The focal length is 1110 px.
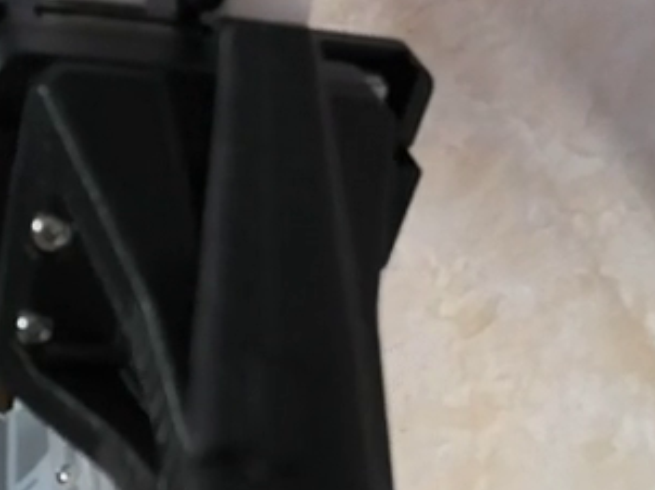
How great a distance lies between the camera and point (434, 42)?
49.0cm

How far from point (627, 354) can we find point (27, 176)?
210mm

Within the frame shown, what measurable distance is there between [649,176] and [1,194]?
0.23 metres

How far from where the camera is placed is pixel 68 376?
7.42 inches

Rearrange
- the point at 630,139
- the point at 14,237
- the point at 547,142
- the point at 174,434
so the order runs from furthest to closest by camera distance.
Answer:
the point at 547,142
the point at 630,139
the point at 14,237
the point at 174,434

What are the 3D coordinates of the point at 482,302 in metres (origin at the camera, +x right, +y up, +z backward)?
(0.054, -0.020, -0.383)

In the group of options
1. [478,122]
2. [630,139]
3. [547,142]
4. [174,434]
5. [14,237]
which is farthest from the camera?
[478,122]

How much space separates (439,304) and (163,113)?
0.24 metres

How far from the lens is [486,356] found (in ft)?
1.21

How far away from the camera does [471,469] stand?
1.143 ft

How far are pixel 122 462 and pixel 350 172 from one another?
0.06m

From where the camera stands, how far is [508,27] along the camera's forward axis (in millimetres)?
456

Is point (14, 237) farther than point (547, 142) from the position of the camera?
No

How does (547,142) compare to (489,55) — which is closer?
(547,142)

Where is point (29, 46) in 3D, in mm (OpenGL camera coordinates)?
(-48, 32, -173)

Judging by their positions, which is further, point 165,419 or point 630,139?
point 630,139

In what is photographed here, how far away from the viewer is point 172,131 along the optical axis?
0.17 meters

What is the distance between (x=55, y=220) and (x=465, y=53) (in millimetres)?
319

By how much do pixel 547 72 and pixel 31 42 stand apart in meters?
0.28

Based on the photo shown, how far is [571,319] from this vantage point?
0.35 meters

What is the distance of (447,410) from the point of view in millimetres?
369

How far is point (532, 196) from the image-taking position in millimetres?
392

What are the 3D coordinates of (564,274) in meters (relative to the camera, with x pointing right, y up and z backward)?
(0.078, -0.010, -0.362)
